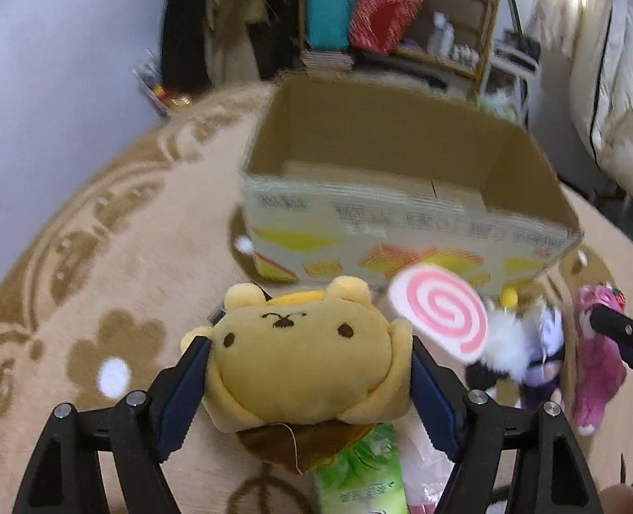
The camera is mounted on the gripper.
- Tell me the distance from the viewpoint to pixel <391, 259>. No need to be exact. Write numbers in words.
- Nineteen centimetres.
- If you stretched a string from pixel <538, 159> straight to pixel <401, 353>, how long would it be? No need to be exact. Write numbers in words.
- Twenty-four centimetres.
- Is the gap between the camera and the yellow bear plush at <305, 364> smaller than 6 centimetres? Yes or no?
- No.
